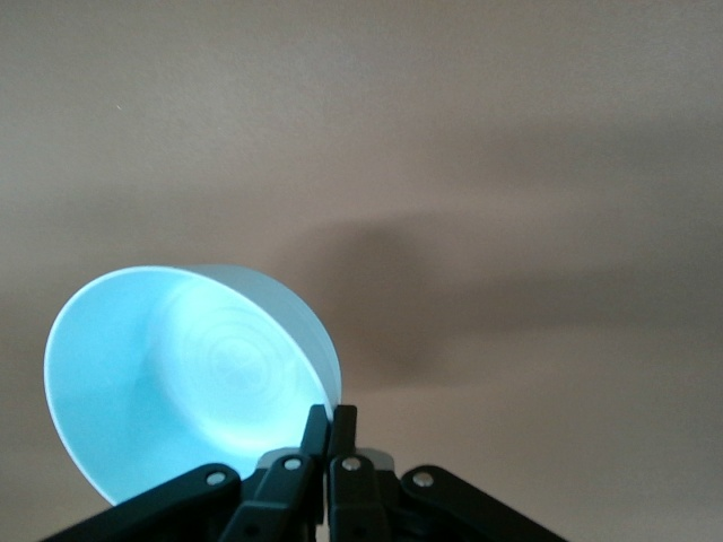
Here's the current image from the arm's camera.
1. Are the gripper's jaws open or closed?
Nearly closed
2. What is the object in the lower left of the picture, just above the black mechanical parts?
It is a light blue, round, hollow container that looks like a cup or bowl.
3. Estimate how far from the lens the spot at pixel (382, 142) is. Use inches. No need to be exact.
10
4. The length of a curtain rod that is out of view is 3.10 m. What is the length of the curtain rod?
3.10 m
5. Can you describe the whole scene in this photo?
A black gripper with silver screws reaches in from the bottom edge, with its fingertips at the rim of a light blue, round, hollow container. Behind them is a plain beige-grey surface with soft, blurry shadows on the right.
